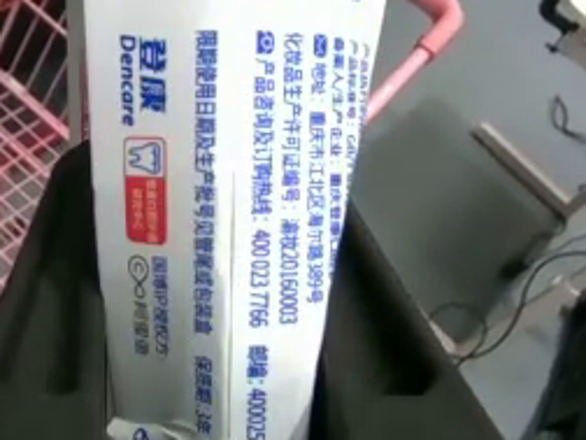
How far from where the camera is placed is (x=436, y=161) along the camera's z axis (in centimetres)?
205.8

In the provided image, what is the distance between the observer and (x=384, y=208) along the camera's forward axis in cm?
187.5

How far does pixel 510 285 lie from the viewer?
1.93 metres

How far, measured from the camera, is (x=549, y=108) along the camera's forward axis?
8.042 ft

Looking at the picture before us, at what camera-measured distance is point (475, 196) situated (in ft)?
6.73

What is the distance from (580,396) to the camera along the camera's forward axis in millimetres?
1669

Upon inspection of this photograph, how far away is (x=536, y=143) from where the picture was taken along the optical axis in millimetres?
2311
